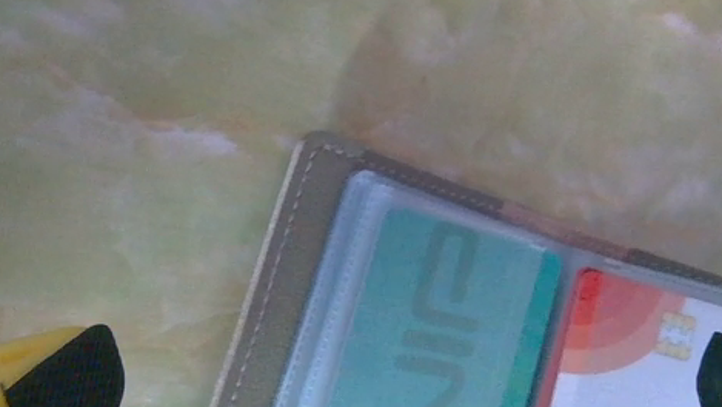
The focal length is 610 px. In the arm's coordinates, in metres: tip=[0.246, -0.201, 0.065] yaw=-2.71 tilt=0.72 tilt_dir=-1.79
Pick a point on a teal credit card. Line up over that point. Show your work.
Teal credit card: pixel (434, 366)
Spot straight below the gripper: (321, 276)
Error right in the image: about 0.029 m
Error up in the image: about -0.023 m
Image right, in the arm's axes = (cos(yaw), sin(yaw)) = (cos(-2.71), sin(-2.71)) = (-0.908, -0.418)
Image up, in the arm's axes = (-sin(yaw), cos(yaw)) = (0.418, -0.908)
Move = error right * image right + error up * image up = 0.029 * (-0.908, -0.418) + (-0.023) * (0.418, -0.908) = (-0.036, 0.009) m
Goal = tip + move = (0.246, -0.201) + (-0.036, 0.009) = (0.210, -0.192) m
Distance to move = sqrt((-0.036)^2 + 0.009^2) = 0.037 m
Lined up to begin with (within 0.02 m)? 0.037 >= 0.02, so no
